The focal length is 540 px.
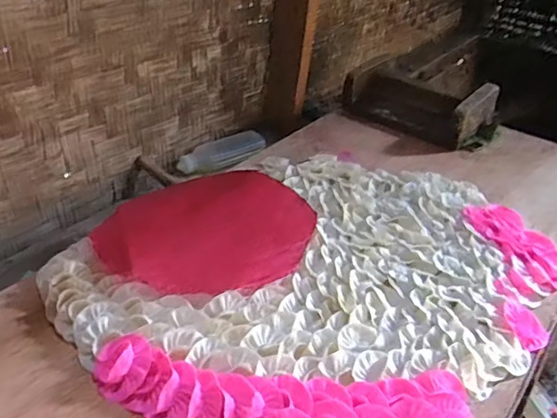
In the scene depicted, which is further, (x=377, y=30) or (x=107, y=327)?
(x=377, y=30)

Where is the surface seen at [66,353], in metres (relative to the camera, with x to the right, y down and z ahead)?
(-0.273, 0.186, 0.698)

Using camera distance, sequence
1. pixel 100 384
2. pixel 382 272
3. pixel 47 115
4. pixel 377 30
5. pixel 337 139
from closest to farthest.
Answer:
pixel 100 384 → pixel 382 272 → pixel 47 115 → pixel 337 139 → pixel 377 30

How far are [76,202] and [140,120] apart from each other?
20.6 cm

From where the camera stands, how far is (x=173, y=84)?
1142 millimetres

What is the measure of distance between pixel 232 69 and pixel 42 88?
1.567 ft

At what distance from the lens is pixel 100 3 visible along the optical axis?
92.2 centimetres

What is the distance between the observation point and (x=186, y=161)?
1.254 metres

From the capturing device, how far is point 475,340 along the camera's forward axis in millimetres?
727

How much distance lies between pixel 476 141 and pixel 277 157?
46.6 cm

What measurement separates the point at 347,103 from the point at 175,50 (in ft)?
1.531

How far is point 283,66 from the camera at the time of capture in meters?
1.317

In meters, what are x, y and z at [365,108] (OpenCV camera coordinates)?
(0.213, -0.247, 1.325)

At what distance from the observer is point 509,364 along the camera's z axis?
0.717m

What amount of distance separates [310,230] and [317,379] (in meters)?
0.294

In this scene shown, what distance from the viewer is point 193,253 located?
0.814 metres

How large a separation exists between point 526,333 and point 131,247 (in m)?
0.580

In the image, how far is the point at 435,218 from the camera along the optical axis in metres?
0.968

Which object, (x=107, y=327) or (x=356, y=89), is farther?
(x=356, y=89)

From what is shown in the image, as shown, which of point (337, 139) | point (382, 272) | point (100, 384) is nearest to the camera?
point (100, 384)

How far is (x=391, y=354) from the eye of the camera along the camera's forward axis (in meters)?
0.699

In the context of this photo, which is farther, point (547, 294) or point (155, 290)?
point (547, 294)

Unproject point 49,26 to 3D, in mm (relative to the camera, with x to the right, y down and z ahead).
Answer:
(-365, -291, 865)
